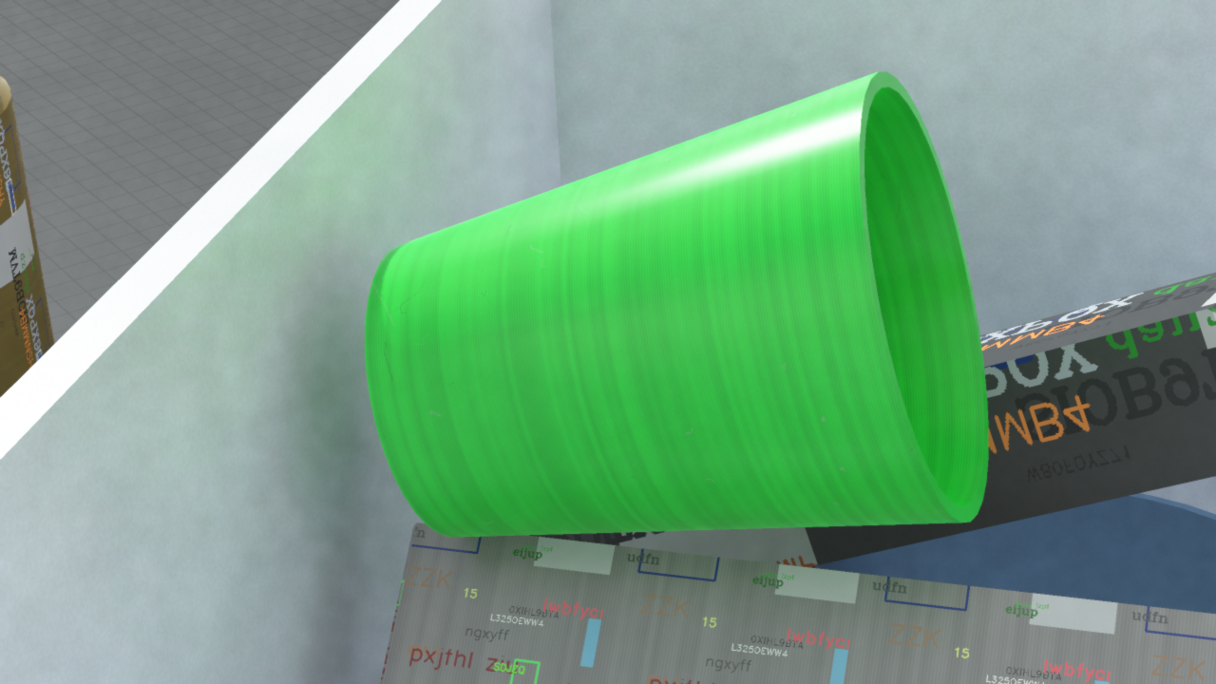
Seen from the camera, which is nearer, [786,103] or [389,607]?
[389,607]

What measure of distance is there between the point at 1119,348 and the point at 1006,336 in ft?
0.163

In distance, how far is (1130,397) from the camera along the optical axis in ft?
1.661

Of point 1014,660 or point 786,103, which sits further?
point 786,103

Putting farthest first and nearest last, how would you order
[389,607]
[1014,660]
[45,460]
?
[389,607], [1014,660], [45,460]

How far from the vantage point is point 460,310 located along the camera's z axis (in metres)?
0.457

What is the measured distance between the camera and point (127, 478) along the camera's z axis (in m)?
0.413

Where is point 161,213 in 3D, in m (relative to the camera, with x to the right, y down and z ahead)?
(-0.160, -0.046, 0.861)

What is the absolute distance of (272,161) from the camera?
0.468 metres

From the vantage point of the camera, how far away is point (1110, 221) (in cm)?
61.3

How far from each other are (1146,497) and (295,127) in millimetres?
248

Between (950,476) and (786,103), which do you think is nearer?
(950,476)

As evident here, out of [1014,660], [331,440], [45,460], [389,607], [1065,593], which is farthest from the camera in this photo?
[1065,593]

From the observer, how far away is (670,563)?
0.482 m

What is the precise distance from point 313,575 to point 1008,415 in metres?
0.153

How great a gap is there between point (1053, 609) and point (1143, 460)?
0.060m

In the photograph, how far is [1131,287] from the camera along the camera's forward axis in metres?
0.619

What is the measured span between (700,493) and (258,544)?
0.090 meters

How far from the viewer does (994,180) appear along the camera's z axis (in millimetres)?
616

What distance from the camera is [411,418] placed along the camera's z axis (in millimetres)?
460

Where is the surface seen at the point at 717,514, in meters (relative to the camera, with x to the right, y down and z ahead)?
(0.021, 0.033, 0.454)

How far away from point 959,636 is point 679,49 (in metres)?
0.212

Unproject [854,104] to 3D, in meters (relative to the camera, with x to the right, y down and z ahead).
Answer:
(0.045, -0.043, 0.436)
